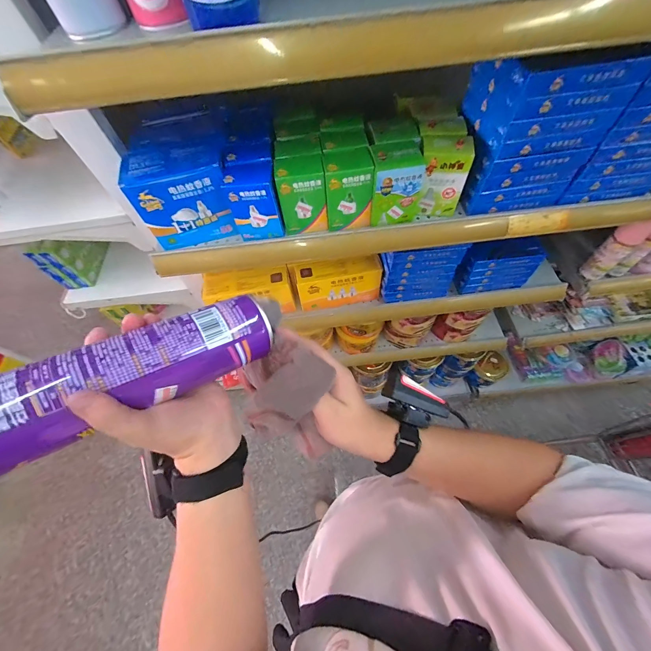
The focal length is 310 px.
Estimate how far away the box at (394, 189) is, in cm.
44.6
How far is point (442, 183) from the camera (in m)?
0.433
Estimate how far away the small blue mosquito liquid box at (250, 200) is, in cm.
45.2
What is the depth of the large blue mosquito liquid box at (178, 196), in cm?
46.0
